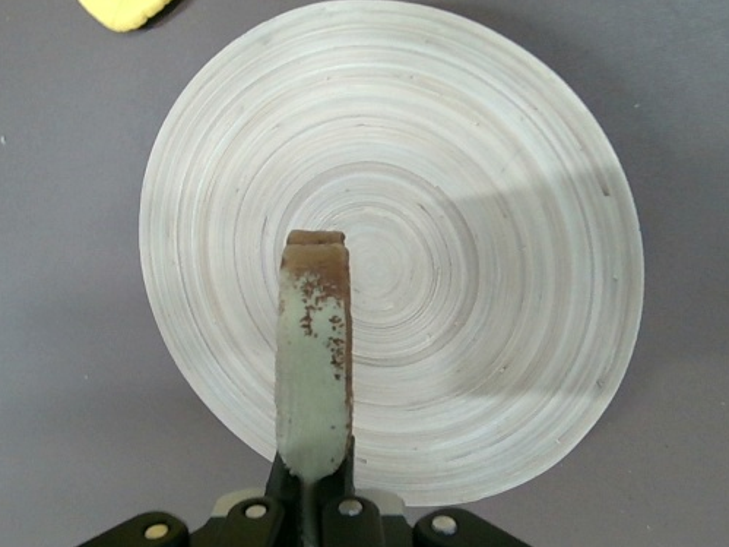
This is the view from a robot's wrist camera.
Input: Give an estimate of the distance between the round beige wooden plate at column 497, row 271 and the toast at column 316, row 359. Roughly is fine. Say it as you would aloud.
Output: eight inches
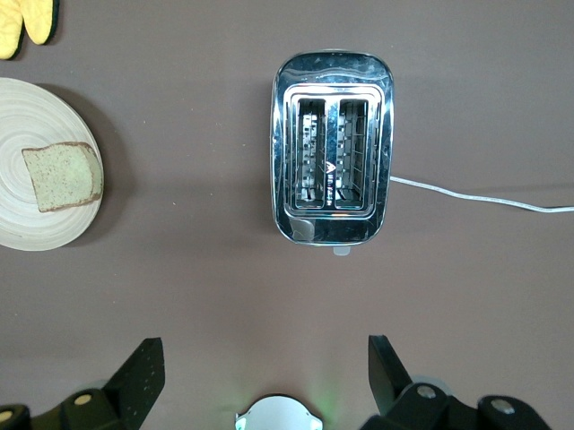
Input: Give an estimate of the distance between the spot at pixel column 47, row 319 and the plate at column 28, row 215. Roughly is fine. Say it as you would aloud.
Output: nine inches
